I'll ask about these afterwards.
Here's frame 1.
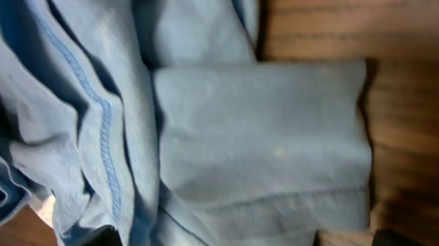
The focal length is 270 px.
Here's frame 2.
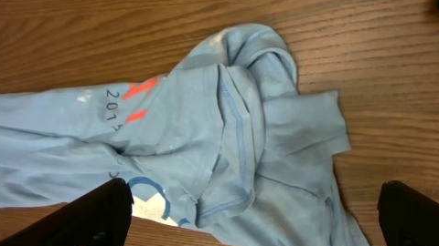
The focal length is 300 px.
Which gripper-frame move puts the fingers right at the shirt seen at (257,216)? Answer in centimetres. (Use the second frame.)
0.2 centimeters to the right, then 17.1 centimeters down, then 14.5 centimeters forward

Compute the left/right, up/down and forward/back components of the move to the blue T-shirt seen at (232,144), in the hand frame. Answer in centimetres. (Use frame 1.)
0.5 centimeters to the left, then 2.9 centimeters up, then 1.8 centimeters forward

